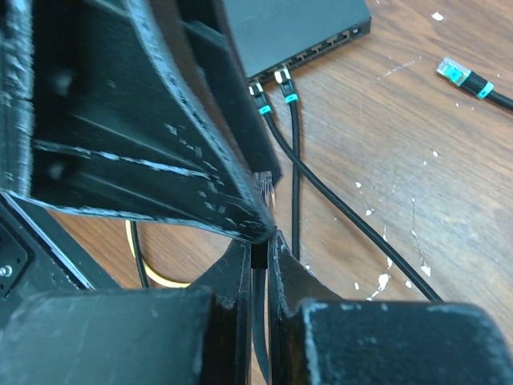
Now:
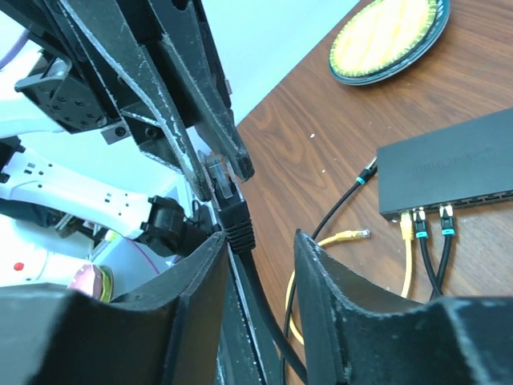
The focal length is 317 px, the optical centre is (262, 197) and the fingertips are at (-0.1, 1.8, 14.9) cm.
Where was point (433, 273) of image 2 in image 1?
[290, 149]
